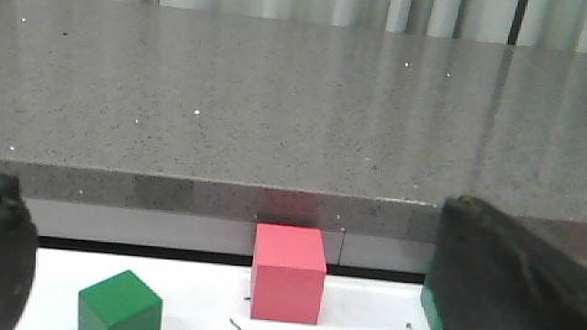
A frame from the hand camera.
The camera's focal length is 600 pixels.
Input: teleop here, will the pink-red cube at column 289, row 265 fit between the pads at 3 cm open?
Output: no
Input: What distance separates the green cube at column 119, row 308 from the camera? Reply in plain English.
Output: The camera is 46.4 cm from the green cube at column 119, row 308.
